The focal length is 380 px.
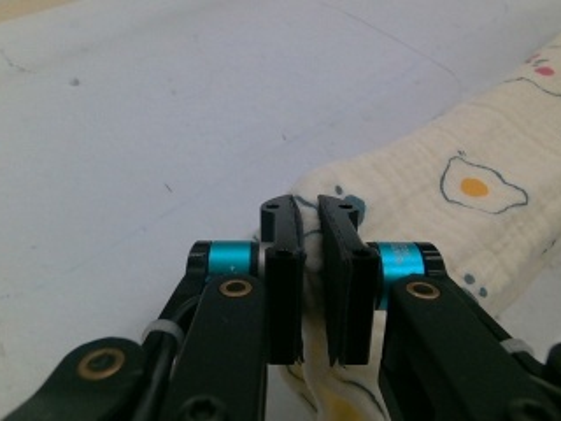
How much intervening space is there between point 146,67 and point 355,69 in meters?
0.131

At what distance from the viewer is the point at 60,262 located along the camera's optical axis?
150 mm

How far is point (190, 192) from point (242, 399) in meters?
0.137

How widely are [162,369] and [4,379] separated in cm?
10.3

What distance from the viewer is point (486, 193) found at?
0.450 feet

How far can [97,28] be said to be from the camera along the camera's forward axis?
0.255 metres

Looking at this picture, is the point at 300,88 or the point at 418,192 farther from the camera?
the point at 300,88

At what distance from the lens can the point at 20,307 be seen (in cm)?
13.7

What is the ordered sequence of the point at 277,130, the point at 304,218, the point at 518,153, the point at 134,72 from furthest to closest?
1. the point at 134,72
2. the point at 277,130
3. the point at 518,153
4. the point at 304,218

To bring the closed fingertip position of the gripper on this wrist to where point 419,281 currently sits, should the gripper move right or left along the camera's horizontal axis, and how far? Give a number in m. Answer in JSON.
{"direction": "right", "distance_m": 0.021}

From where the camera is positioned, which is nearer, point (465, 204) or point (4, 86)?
point (465, 204)

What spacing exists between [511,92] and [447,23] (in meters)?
0.139

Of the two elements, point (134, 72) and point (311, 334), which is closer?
point (311, 334)

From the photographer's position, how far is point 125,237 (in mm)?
158

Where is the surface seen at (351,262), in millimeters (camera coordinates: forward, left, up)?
(78, -14, -11)

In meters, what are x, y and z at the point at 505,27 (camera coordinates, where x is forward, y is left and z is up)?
(0.294, -0.172, 0.140)

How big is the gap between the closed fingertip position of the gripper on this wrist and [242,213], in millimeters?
62

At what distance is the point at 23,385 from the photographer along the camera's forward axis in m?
0.122

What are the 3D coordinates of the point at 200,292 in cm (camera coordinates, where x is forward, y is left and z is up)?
(7.9, 1.7, -1.7)

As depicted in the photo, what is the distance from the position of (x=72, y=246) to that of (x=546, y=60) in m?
0.247

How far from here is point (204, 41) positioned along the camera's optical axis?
0.832 ft

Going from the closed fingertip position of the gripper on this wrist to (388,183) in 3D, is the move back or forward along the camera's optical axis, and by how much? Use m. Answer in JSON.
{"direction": "forward", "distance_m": 0.024}

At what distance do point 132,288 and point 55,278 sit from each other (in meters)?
0.031

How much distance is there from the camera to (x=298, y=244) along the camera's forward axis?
0.279ft

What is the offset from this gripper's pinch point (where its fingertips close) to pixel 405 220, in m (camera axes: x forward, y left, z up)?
(0.012, -0.035, 0.004)

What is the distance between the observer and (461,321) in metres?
0.063

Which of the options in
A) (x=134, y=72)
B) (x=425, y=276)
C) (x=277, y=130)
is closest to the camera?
(x=425, y=276)
